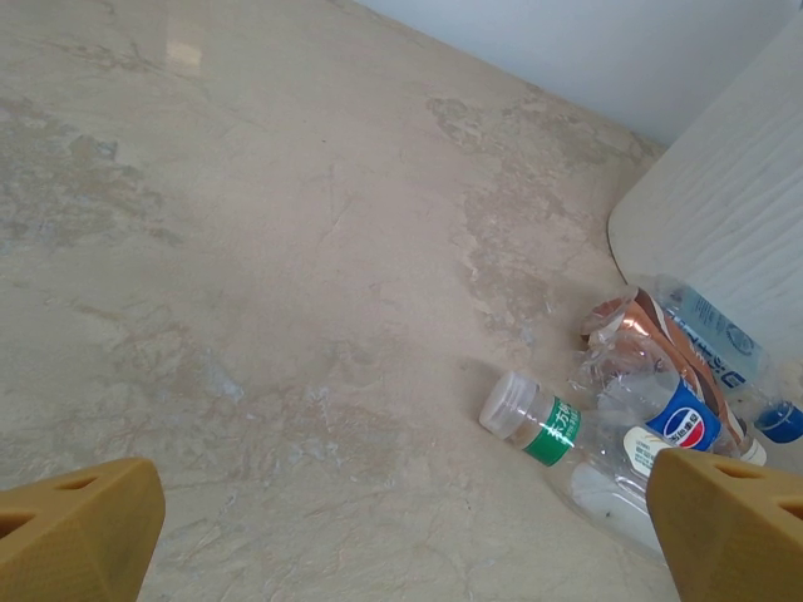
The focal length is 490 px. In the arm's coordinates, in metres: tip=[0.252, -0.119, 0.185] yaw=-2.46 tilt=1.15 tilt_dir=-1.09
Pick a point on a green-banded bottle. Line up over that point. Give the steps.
Green-banded bottle: pixel (548, 433)
Where the gripper would land: (239, 583)
Error right in the picture ~ 0.154 m
Error up in the picture ~ 0.081 m
Picture right, in the arm's axes = (cos(yaw), sin(yaw)) = (cos(-2.46), sin(-2.46)) = (-0.777, -0.630)
Picture up, in the arm's axes = (-sin(yaw), cos(yaw)) = (0.630, -0.777)
Move = error right * picture right + error up * picture up = 0.154 * (-0.777, -0.630) + 0.081 * (0.630, -0.777) = (-0.069, -0.160) m
Goal = tip + move = (0.252, -0.119) + (-0.069, -0.160) = (0.183, -0.279) m
Length of the move = sqrt((-0.069)**2 + (-0.160)**2) = 0.174 m
Lined up before the move (within 0.02 m)? 0.174 >= 0.02, so no
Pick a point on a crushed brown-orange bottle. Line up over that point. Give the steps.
Crushed brown-orange bottle: pixel (653, 329)
Where the gripper would land: (239, 583)
Error right in the picture ~ 0.241 m
Error up in the picture ~ 0.162 m
Picture right, in the arm's axes = (cos(yaw), sin(yaw)) = (cos(-2.46), sin(-2.46)) = (-0.777, -0.630)
Picture up, in the arm's axes = (-sin(yaw), cos(yaw)) = (0.630, -0.777)
Move = error right * picture right + error up * picture up = 0.241 * (-0.777, -0.630) + 0.162 * (0.630, -0.777) = (-0.085, -0.278) m
Goal = tip + move = (0.252, -0.119) + (-0.085, -0.278) = (0.167, -0.397) m
Length of the move = sqrt((-0.085)**2 + (-0.278)**2) = 0.291 m
Lined up before the move (within 0.02 m)? 0.291 >= 0.02, so no
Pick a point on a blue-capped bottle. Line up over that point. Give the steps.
Blue-capped bottle: pixel (719, 336)
Where the gripper would land: (239, 583)
Error right in the picture ~ 0.324 m
Error up in the picture ~ 0.180 m
Picture right, in the arm's axes = (cos(yaw), sin(yaw)) = (cos(-2.46), sin(-2.46)) = (-0.777, -0.630)
Picture up, in the arm's axes = (-sin(yaw), cos(yaw)) = (0.630, -0.777)
Move = error right * picture right + error up * picture up = 0.324 * (-0.777, -0.630) + 0.180 * (0.630, -0.777) = (-0.138, -0.344) m
Goal = tip + move = (0.252, -0.119) + (-0.138, -0.344) = (0.114, -0.463) m
Length of the move = sqrt((-0.138)**2 + (-0.344)**2) = 0.371 m
Lined up before the move (within 0.02 m)? 0.371 >= 0.02, so no
